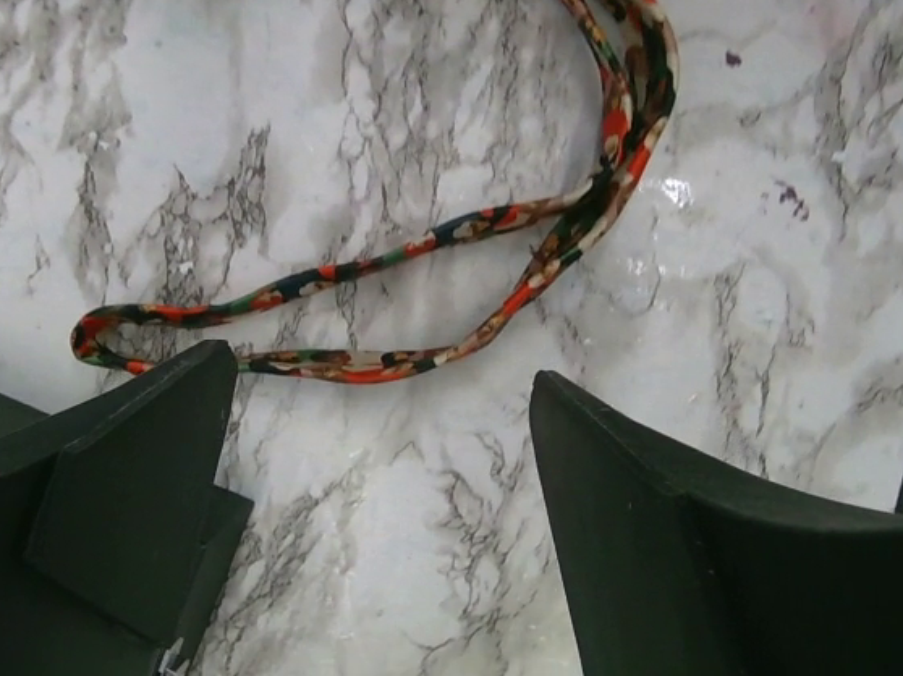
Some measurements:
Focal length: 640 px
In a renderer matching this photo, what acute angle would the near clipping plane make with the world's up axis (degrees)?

88°.

